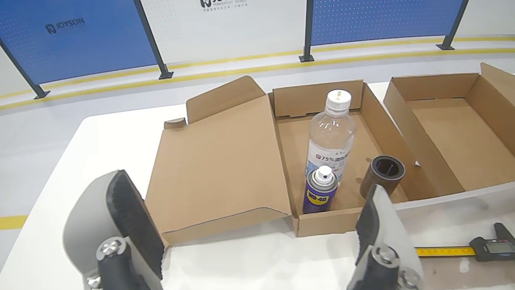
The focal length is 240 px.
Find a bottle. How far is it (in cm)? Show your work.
Pixel: (332, 128)
Edge pixels: (309, 132), (353, 138)
Size in the image = √((353 - 309)² + (138 - 132)²) = 44 px
Physical size ≈ 6.1 cm
Distance from the camera = focal length × physical size / size in the image = 240 × 6.1 / 44 = 33.3 cm
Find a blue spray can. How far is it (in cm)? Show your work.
Pixel: (321, 183)
Edge pixels: (305, 188), (335, 192)
Size in the image = √((335 - 305)² + (192 - 188)²) = 30 px
Physical size ≈ 4.1 cm
Distance from the camera = focal length × physical size / size in the image = 240 × 4.1 / 30 = 32.8 cm
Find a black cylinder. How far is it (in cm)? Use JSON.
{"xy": [385, 171], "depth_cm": 37.8}
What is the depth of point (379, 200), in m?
0.105
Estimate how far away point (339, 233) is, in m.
0.375
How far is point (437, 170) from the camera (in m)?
0.387
